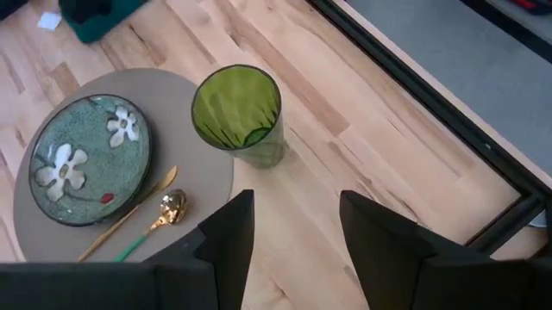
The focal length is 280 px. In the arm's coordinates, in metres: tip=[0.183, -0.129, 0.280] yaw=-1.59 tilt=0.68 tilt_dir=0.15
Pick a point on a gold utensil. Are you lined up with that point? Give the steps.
Gold utensil: pixel (164, 183)
Going straight down, the gripper lands at: (310, 233)
Offset right in the picture: about -0.221 m
Offset up in the picture: about 0.074 m
Picture right, in the arm's axes = (cos(yaw), sin(yaw)) = (cos(-1.59), sin(-1.59)) = (-0.019, -1.000)
Picture up, in the arm's axes = (-sin(yaw), cos(yaw)) = (1.000, -0.019)
Move = offset right * picture right + offset up * picture up = -0.221 * (-0.019, -1.000) + 0.074 * (1.000, -0.019) = (0.078, 0.220) m
New position = tip + move = (0.183, -0.129) + (0.078, 0.220) = (0.261, 0.091) m
Length of the move = sqrt(0.078^2 + 0.220^2) = 0.233 m
Lined up (within 0.02 m)? 0.233 >= 0.02, so no
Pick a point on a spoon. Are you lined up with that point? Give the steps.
Spoon: pixel (173, 203)
Going straight down, the gripper lands at: (310, 233)
Offset right in the picture: about -0.192 m
Offset up in the picture: about 0.040 m
Picture right, in the arm's axes = (cos(yaw), sin(yaw)) = (cos(-1.59), sin(-1.59)) = (-0.019, -1.000)
Picture up, in the arm's axes = (-sin(yaw), cos(yaw)) = (1.000, -0.019)
Move = offset right * picture right + offset up * picture up = -0.192 * (-0.019, -1.000) + 0.040 * (1.000, -0.019) = (0.044, 0.191) m
New position = tip + move = (0.183, -0.129) + (0.044, 0.191) = (0.227, 0.062) m
Length of the move = sqrt(0.044^2 + 0.191^2) = 0.196 m
Lined up (within 0.02 m)? 0.196 >= 0.02, so no
